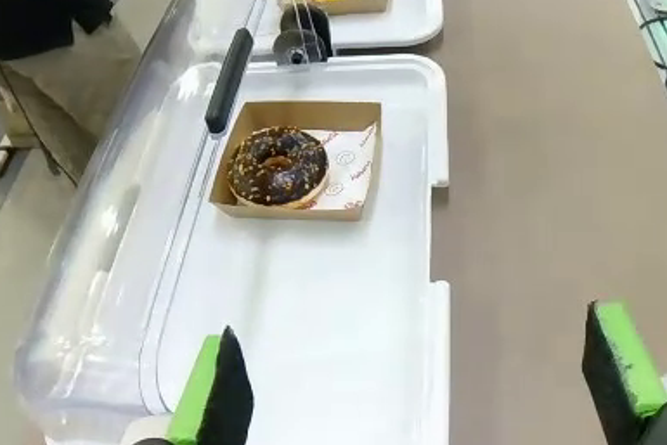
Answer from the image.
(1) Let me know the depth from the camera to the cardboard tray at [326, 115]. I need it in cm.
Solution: 62.0 cm
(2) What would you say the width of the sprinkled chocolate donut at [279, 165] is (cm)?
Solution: 9.0 cm
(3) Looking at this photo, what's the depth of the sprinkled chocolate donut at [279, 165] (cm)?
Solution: 57.0 cm
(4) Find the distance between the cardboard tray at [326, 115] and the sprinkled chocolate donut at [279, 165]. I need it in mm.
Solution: 80 mm
